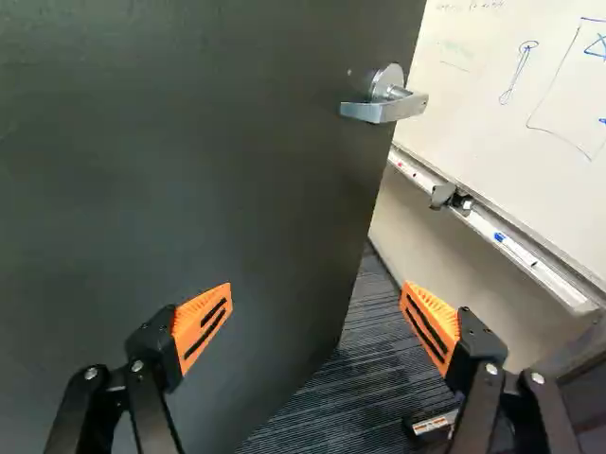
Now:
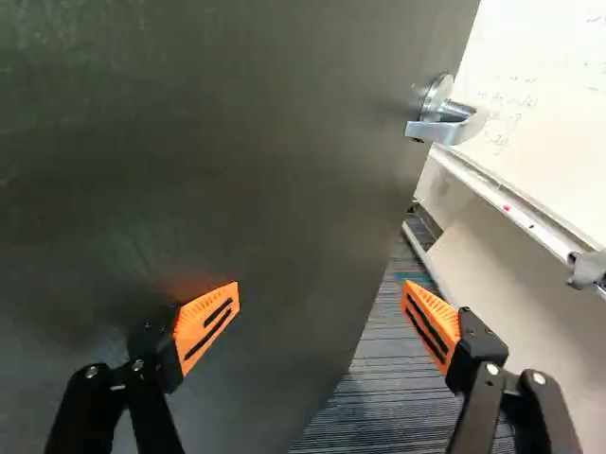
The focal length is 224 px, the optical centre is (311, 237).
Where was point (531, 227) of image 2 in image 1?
[414, 175]
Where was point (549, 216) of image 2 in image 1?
[424, 164]
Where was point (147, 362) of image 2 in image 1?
on the gripper
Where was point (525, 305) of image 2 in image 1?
[427, 240]
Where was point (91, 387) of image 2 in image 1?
on the gripper
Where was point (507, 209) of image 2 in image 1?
[400, 165]
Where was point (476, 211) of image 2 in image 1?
[394, 175]
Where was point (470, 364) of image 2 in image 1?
on the gripper
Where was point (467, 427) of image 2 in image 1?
on the gripper
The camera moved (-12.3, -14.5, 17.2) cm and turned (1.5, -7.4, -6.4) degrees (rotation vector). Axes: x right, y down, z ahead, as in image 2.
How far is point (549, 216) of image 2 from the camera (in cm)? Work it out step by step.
In image 1: (424, 164)
Lens distortion: too large to triangulate
Depth by eye ≈ 64.5 cm
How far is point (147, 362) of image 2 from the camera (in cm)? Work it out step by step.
In image 1: it moves with the camera, so can't triangulate
Depth by eye ≈ 10.2 cm
